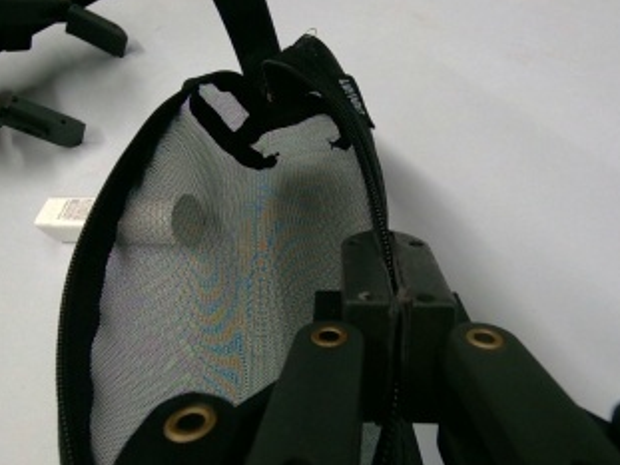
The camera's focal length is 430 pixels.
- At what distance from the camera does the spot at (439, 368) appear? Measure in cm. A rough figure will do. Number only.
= 7
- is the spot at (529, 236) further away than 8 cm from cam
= yep
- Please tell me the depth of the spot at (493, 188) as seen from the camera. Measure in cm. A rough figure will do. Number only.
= 20
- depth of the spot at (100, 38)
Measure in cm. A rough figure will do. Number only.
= 34
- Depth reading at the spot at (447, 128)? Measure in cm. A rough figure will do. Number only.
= 23
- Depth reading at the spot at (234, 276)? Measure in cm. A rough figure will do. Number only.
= 20
